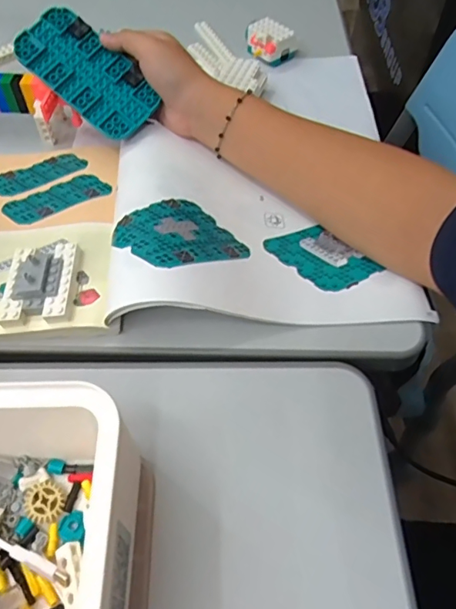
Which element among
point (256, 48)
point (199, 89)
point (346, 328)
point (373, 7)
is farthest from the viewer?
point (373, 7)

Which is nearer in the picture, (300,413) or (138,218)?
(300,413)

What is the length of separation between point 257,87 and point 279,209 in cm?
15.8

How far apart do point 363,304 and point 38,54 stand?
1.120 ft

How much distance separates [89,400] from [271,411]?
0.129 meters

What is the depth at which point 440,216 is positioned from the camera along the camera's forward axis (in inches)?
13.45

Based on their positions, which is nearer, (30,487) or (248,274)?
(30,487)

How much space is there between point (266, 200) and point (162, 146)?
0.100 meters

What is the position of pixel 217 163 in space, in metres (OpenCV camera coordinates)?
(-0.009, -0.122, 0.424)

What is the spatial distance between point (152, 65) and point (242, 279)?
19.1 centimetres

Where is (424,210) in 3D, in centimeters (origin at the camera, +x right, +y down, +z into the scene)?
(13.6, -6.6, 34.5)

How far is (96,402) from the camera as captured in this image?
233 millimetres

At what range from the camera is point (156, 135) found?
0.426 m

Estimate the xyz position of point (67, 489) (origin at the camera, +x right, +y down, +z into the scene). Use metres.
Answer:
(-0.089, 0.102, 0.278)

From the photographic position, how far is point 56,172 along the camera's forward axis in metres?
0.427

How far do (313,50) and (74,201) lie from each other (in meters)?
0.594

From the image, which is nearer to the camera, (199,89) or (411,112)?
(199,89)

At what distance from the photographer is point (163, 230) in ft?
1.161

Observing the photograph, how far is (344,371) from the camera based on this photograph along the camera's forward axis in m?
0.331

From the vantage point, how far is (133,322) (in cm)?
34.9

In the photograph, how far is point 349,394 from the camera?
32.3cm

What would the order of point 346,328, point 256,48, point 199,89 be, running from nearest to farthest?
1. point 346,328
2. point 199,89
3. point 256,48

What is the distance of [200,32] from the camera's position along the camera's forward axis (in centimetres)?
58.5
